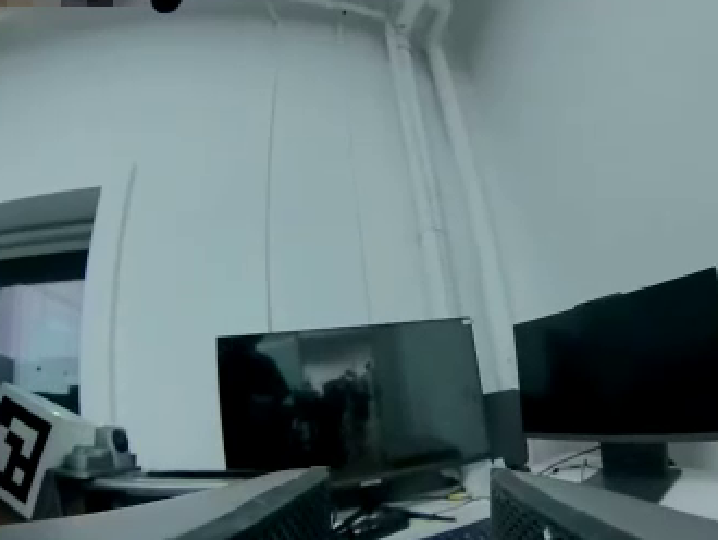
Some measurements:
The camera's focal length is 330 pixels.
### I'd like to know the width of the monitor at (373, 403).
353 millimeters.

